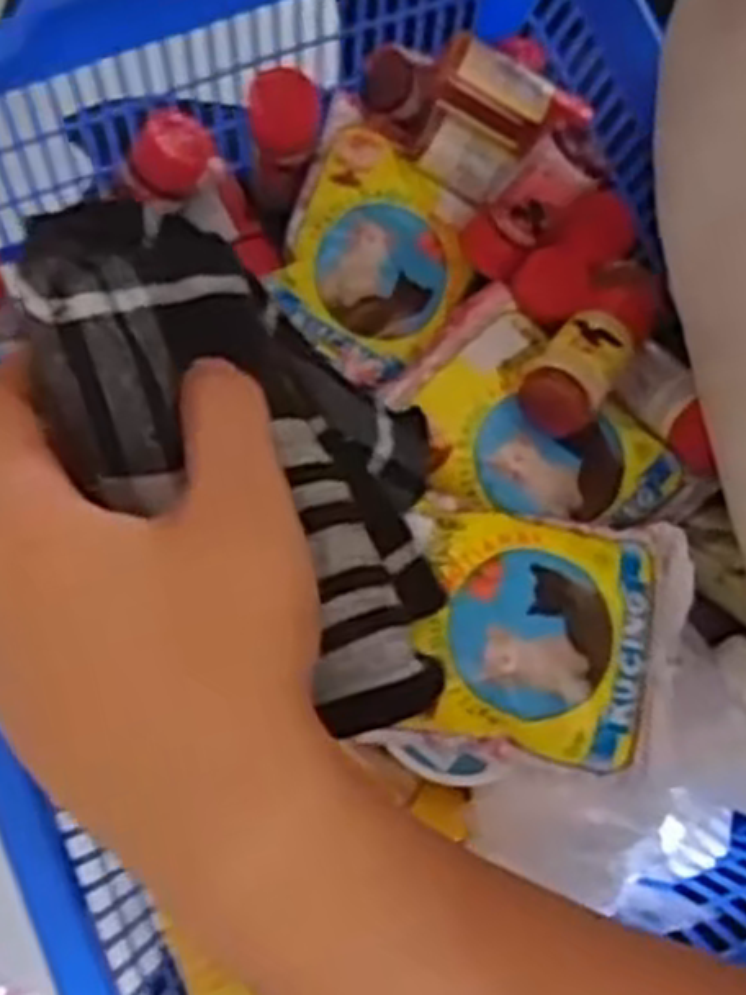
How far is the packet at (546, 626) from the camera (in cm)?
35.7
